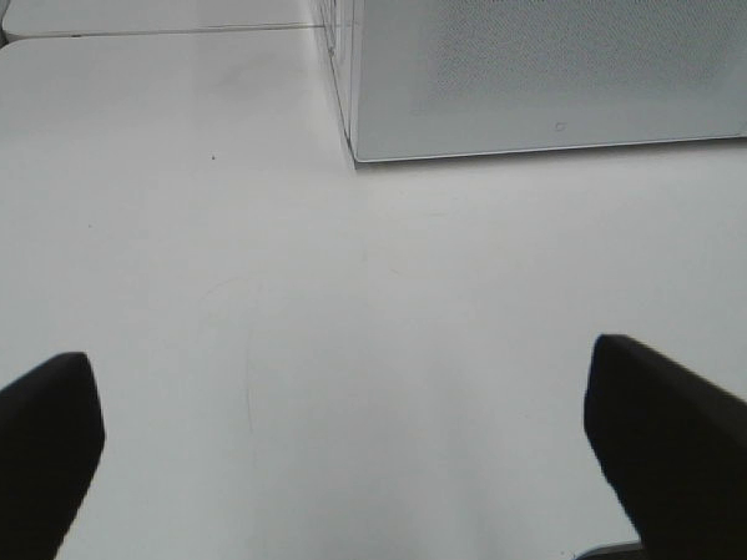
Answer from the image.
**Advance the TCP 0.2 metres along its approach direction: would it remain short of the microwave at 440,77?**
yes

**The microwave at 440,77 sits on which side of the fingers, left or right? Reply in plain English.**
Relative to the end effector, the microwave at 440,77 falls on the right.

